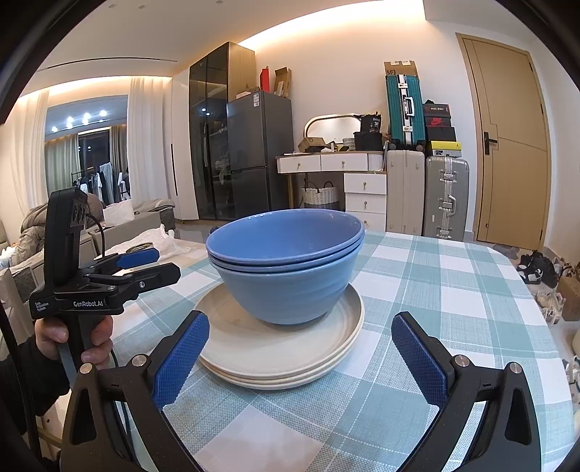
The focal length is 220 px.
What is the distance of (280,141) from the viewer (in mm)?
1931

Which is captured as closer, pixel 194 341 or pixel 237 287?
pixel 194 341

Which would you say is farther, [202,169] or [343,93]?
[202,169]

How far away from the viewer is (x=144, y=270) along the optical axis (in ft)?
0.49

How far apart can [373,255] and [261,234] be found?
249 millimetres

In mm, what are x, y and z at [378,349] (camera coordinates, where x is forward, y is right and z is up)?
(203, 80, -100)

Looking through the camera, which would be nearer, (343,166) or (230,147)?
(343,166)

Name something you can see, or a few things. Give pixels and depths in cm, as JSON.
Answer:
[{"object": "teal checked table", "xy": [452, 290], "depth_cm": 28.1}]

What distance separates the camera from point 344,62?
1.53m

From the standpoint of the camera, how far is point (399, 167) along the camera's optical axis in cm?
137.4

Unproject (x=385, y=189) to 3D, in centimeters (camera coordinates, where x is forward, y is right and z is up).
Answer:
(149.3, 61.4, 44.6)

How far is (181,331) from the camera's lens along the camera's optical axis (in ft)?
0.27

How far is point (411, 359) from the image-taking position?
3.10 inches

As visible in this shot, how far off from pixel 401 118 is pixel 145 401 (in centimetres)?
175.8

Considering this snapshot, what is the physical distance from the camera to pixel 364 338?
221mm

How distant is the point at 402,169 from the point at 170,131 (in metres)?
2.95

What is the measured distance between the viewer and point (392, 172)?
1.41 metres

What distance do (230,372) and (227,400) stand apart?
4.1cm
